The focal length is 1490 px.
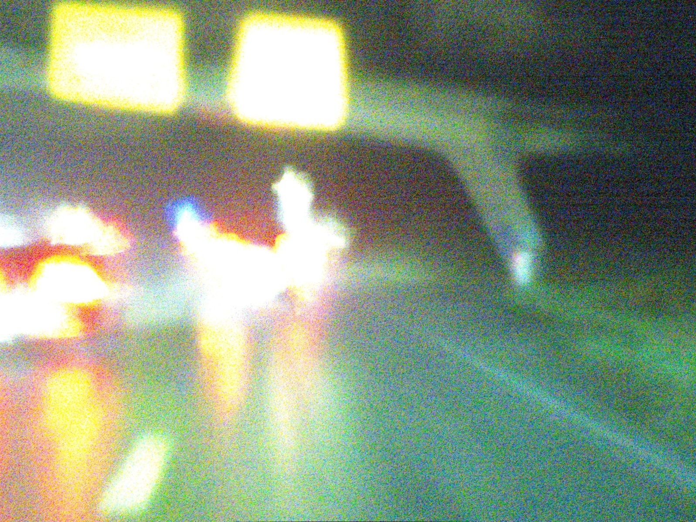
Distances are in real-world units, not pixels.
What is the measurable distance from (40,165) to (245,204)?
6446 mm

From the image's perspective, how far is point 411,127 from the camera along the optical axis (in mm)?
50277

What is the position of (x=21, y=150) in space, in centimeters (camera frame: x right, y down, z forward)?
(-958, -322, 4361)

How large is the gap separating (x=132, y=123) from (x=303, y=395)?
393 inches

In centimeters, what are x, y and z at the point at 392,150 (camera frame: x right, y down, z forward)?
(139, -343, 4664)

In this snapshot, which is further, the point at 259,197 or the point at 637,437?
the point at 259,197

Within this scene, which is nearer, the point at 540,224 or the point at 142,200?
the point at 142,200

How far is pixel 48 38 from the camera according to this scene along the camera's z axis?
43.3m

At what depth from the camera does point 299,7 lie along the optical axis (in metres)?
46.0

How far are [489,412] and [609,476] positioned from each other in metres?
3.41

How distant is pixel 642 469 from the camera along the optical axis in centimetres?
979

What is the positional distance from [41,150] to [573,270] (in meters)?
16.0

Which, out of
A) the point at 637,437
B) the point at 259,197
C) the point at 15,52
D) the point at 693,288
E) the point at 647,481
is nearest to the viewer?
the point at 647,481

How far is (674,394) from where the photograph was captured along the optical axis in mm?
13790

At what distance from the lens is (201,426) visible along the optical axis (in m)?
45.6

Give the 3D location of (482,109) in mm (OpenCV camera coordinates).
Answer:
(4598, -5121, 50818)

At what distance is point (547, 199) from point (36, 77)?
61.5 feet

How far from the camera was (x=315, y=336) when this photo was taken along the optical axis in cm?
4677

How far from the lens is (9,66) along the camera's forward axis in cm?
4327

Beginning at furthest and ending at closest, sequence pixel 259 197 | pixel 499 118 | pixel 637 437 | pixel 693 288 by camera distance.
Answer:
pixel 499 118, pixel 259 197, pixel 693 288, pixel 637 437

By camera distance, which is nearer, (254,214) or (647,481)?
(647,481)

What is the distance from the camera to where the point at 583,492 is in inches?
350

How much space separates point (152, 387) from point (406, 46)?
1310cm
